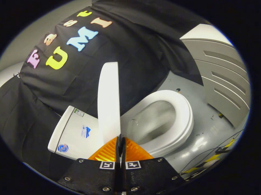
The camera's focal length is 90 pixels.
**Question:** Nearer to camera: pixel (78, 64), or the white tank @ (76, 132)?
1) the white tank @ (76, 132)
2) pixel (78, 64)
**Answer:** 1

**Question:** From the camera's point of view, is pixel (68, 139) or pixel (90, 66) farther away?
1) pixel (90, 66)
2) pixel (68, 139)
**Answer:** 1

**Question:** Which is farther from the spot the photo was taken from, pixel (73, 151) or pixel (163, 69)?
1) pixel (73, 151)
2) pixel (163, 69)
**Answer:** 2

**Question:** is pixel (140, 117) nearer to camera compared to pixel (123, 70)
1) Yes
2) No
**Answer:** 1

